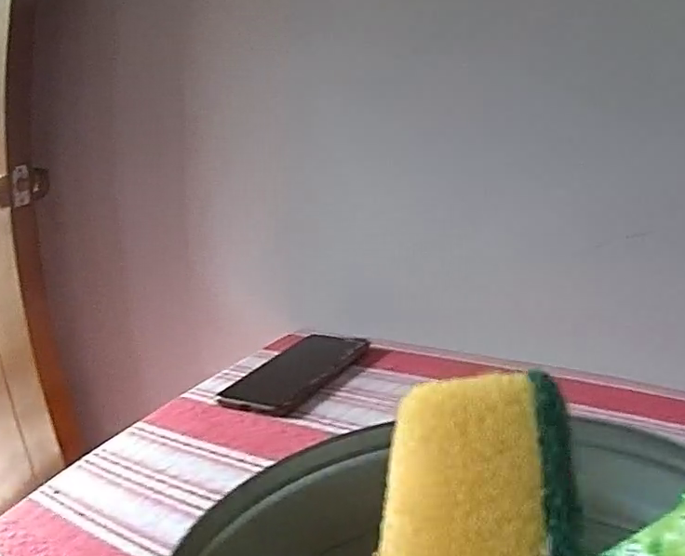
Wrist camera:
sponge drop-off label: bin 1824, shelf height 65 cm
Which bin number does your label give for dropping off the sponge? The label gives bin 1824.
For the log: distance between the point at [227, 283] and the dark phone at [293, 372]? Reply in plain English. The distance of the point at [227, 283] from the dark phone at [293, 372] is about 222 mm.
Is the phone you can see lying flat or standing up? Lying flat
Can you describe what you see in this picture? A yellow and green sponge stands in front of a round, dark grey-green container, with a dark phone on a striped cloth behind it, a plain wall in the background and part of a wooden door on the left.
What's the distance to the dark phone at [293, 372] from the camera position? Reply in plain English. The depth at the dark phone at [293, 372] is 494 mm.
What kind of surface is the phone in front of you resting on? It is resting on a table covered with a red and white striped cloth.
